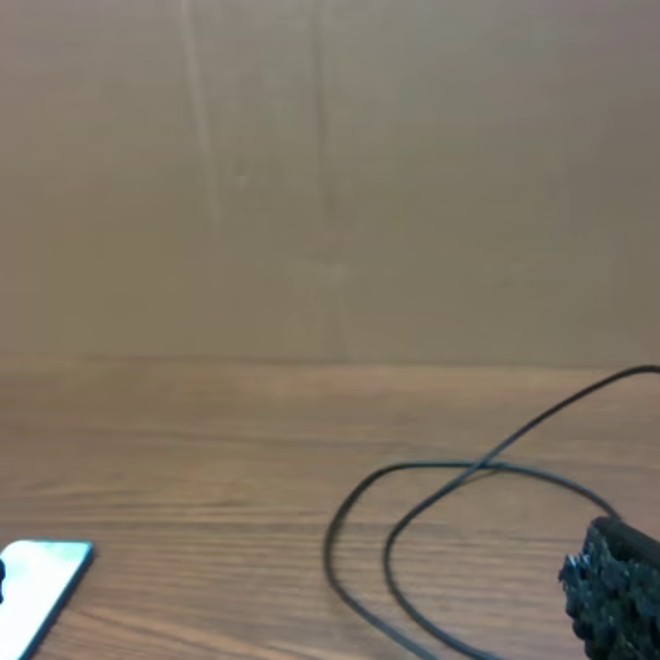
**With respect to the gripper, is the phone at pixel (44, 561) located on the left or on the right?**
left

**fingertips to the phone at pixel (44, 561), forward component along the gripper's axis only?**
257 mm

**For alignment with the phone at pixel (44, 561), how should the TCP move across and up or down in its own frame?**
188 mm left, 272 mm down

